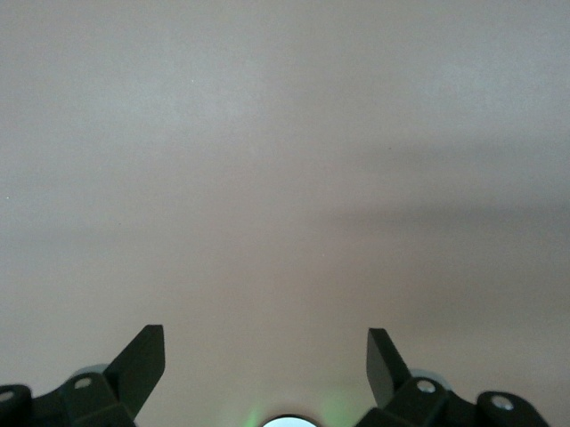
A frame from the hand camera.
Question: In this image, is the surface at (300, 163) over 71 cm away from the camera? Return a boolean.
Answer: false

